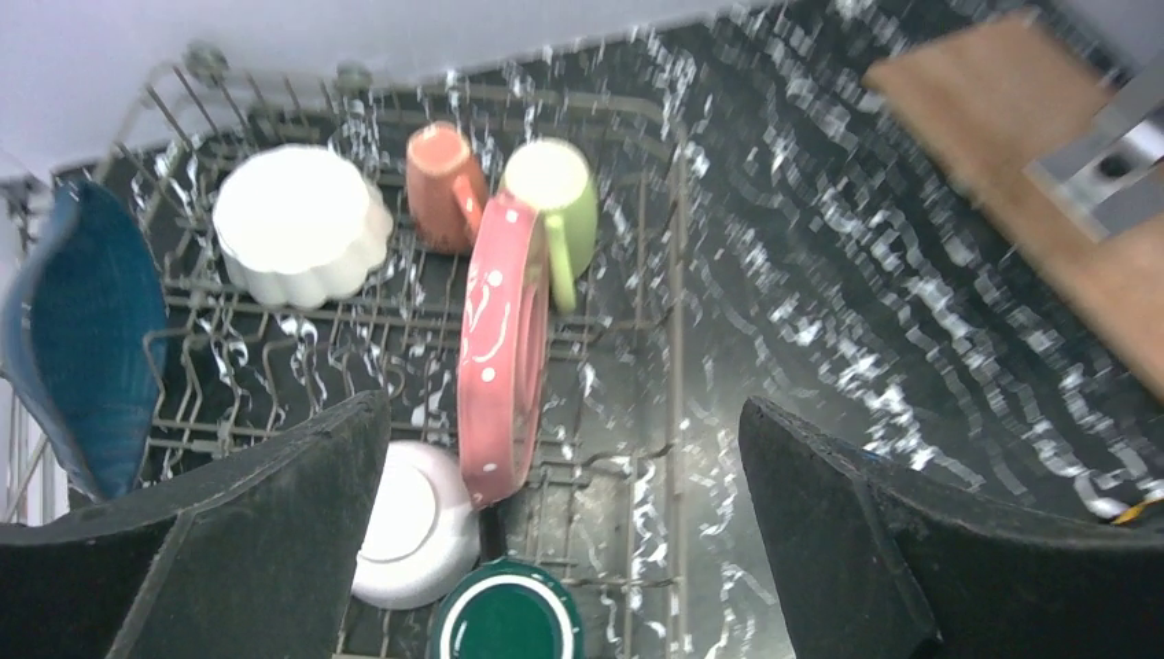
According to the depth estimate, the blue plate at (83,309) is 15 in from the camera.
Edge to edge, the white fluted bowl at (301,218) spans 5 in.
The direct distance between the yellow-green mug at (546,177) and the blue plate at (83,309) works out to 13 in.
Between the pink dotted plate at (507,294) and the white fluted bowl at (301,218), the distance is 10 in.
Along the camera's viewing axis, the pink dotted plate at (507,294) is 11 in out.
